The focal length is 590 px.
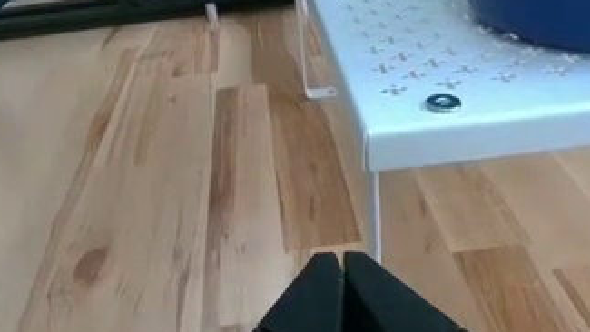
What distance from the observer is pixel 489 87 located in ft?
0.540

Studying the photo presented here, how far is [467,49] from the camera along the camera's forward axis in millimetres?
189

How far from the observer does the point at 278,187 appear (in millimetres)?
380

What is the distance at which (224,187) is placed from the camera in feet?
1.267

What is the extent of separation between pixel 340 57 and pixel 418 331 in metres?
0.135

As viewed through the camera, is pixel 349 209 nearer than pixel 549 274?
No

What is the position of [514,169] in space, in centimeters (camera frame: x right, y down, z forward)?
(13.9, 0.2, 37.2)

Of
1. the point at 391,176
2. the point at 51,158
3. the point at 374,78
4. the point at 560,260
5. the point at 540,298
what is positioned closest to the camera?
the point at 374,78

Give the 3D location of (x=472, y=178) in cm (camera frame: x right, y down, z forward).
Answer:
(11.1, 0.8, 36.7)

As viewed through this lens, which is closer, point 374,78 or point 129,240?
point 374,78

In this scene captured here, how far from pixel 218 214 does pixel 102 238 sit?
0.071 metres

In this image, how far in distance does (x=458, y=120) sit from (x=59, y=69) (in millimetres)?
542

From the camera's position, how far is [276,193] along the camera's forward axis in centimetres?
37.4

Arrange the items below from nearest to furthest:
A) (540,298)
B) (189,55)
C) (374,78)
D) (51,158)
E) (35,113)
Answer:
(374,78) < (540,298) < (51,158) < (35,113) < (189,55)

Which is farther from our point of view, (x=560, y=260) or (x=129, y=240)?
(x=129, y=240)

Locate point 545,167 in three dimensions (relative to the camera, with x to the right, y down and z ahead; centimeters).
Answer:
(15.8, 0.1, 37.0)

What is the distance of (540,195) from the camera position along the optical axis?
347 millimetres

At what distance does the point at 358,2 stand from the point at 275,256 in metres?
0.146

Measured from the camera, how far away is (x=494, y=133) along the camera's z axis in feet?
0.497

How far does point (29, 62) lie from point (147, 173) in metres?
0.305

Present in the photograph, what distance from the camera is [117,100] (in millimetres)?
522

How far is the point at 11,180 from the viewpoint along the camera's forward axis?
1.384 feet

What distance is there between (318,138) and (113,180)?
0.486 feet
